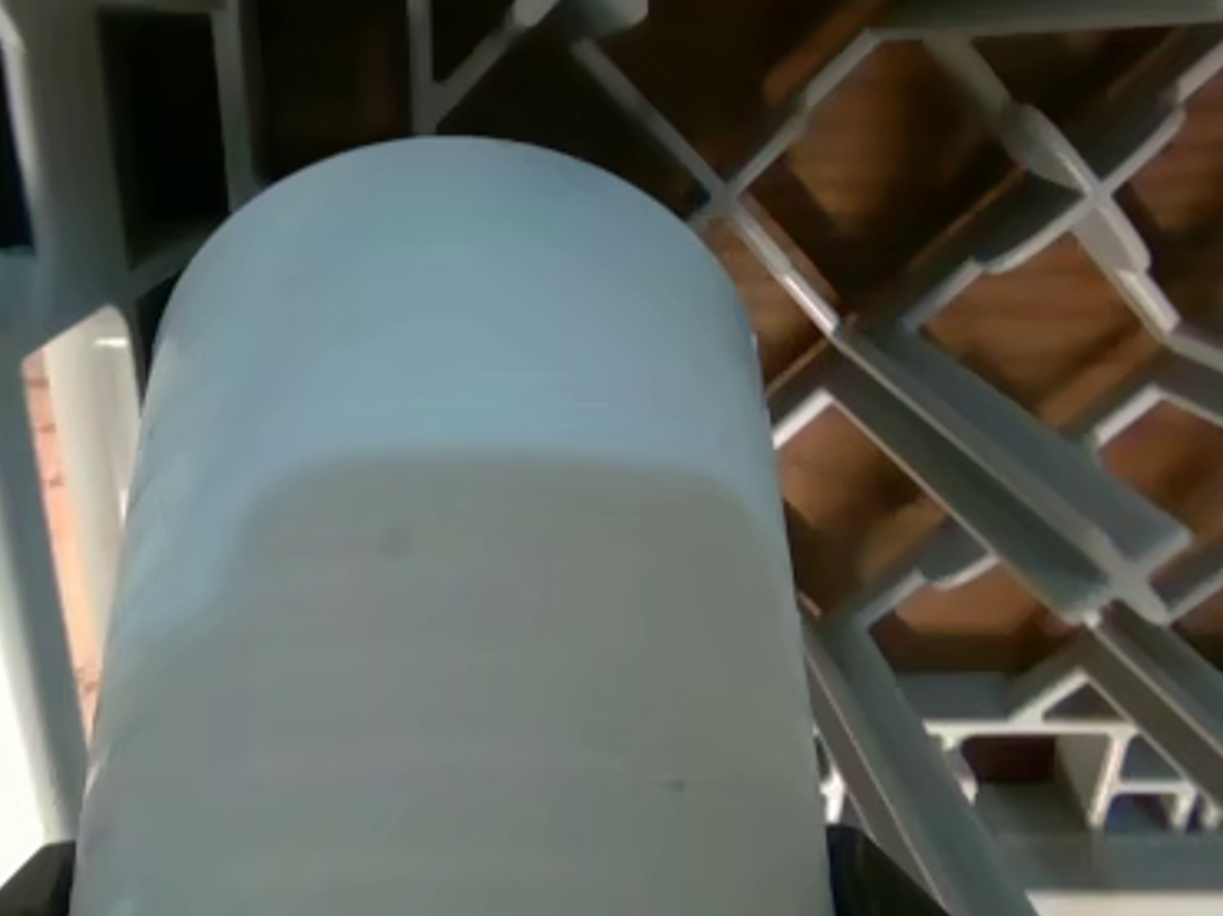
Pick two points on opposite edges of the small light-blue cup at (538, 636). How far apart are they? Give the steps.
Physical size ≈ 5.8 cm
Edge pixels: (107, 636), (801, 636)
Size in the image = 801 − 107 = 694 px
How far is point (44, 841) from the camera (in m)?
0.107
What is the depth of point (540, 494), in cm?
8.1
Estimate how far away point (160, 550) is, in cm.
8.8
